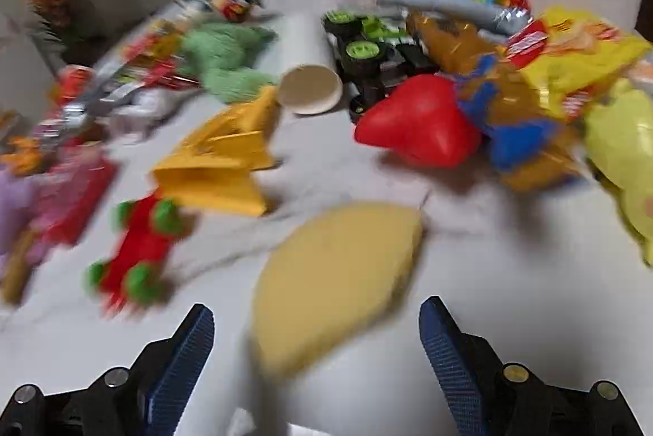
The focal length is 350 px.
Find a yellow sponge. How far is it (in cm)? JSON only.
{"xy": [339, 269], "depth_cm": 13.0}
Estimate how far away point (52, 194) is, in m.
0.189
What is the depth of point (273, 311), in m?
0.127
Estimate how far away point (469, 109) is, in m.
0.112
